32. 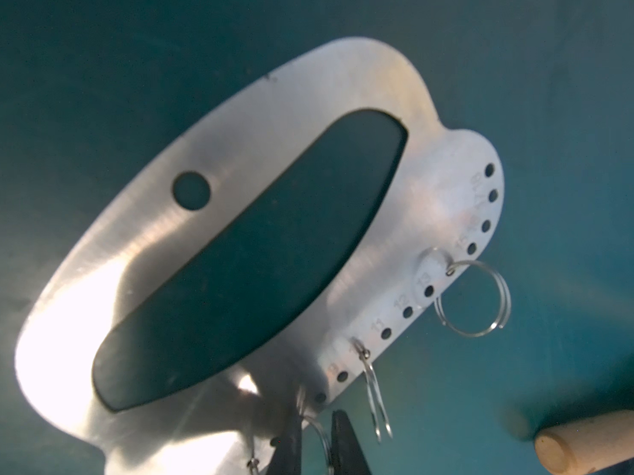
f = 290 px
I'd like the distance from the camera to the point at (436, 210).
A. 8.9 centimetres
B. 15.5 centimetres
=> A
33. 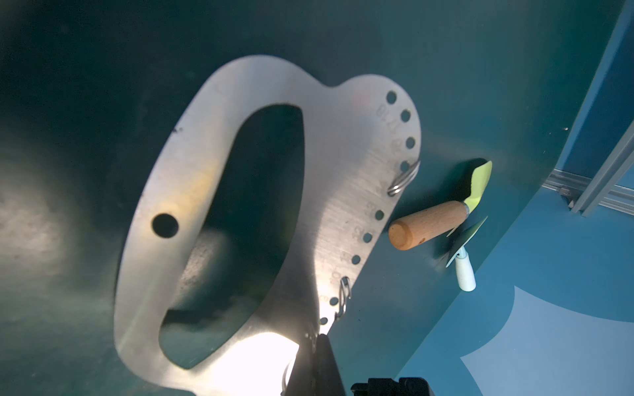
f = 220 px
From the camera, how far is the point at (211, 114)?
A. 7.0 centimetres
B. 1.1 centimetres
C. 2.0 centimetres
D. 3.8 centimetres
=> A
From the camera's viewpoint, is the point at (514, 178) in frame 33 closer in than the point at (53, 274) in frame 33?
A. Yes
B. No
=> B
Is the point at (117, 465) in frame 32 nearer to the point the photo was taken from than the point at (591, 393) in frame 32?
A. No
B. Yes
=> B
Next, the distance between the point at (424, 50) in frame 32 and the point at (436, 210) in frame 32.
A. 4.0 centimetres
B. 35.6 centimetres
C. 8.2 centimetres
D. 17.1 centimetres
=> A
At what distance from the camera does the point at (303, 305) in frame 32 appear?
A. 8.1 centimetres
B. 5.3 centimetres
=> A
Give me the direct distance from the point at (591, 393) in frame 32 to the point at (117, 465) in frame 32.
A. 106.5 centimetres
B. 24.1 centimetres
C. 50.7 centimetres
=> B
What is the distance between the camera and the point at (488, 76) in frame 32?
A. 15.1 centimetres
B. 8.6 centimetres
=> B
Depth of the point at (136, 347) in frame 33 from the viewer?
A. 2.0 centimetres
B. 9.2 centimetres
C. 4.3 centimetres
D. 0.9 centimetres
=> B
